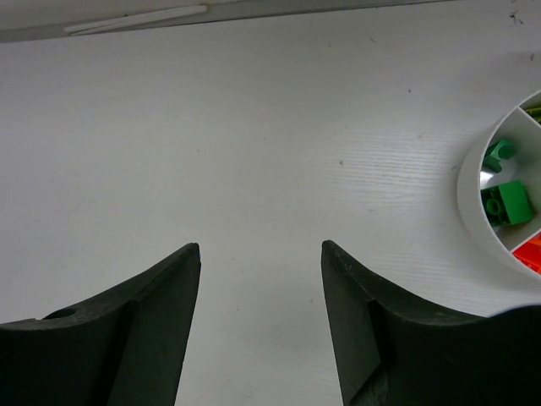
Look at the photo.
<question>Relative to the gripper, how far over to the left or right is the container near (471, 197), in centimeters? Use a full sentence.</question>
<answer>Lining my fingers up with the container near (471, 197) takes a sideways move of 16.1 centimeters to the right.</answer>
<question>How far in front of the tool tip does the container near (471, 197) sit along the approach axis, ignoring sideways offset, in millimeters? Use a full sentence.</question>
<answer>Measured along the approach axis, the fingertips are short of the container near (471, 197) by 89 millimeters.</answer>
